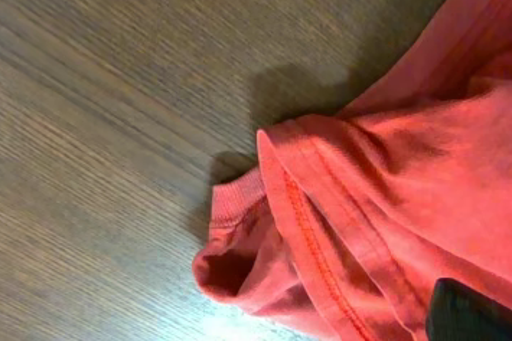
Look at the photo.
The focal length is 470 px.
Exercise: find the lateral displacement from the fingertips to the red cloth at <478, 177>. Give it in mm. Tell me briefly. For the red cloth at <478, 177>: 112 millimetres right.
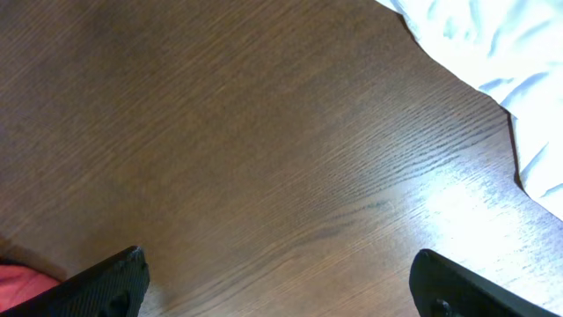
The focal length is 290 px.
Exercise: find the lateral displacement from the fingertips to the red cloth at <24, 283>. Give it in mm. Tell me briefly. For the red cloth at <24, 283>: 252 millimetres left.
